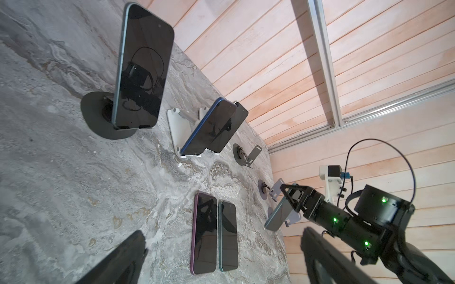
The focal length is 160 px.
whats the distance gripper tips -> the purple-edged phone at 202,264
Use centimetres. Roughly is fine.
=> About 29 centimetres
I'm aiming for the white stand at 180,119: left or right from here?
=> Left
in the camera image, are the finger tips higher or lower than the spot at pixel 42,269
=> Higher
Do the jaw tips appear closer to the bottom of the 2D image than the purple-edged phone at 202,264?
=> No
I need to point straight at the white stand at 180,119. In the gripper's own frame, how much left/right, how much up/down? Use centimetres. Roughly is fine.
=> 10 centimetres left, 4 centimetres down
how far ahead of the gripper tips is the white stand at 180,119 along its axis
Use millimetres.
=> About 327 millimetres
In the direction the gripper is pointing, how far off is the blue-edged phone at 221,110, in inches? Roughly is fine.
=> About 10 inches
